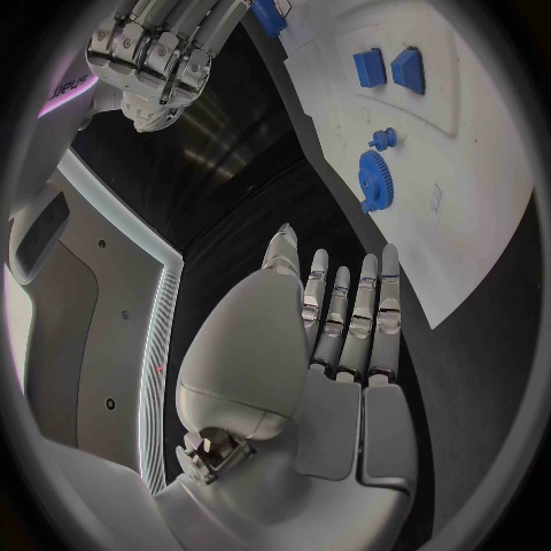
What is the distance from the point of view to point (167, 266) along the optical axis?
4.180 feet

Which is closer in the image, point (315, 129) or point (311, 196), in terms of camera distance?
point (315, 129)

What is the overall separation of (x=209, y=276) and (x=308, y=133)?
3.249 ft

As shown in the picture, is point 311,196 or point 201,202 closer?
point 311,196

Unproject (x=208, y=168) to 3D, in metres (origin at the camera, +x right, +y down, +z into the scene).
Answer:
(-0.479, -0.616, 0.947)

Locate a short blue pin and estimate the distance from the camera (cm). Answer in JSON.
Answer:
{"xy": [382, 139], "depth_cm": 8.3}

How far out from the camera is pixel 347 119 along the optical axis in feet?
0.503

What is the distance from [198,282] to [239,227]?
19.32 inches

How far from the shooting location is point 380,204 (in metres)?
0.156

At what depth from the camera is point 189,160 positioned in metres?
0.863

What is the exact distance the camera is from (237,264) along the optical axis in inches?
38.47

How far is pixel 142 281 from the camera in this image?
1023 millimetres

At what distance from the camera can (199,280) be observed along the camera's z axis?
1.169 m

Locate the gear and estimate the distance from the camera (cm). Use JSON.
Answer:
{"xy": [373, 178], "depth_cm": 14.0}

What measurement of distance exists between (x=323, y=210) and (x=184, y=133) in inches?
36.96

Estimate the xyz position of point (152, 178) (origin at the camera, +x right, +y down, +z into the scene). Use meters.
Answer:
(-0.916, -0.583, 0.853)

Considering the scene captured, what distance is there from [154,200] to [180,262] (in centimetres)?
58.9

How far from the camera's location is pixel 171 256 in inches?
52.55

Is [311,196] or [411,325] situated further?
[311,196]
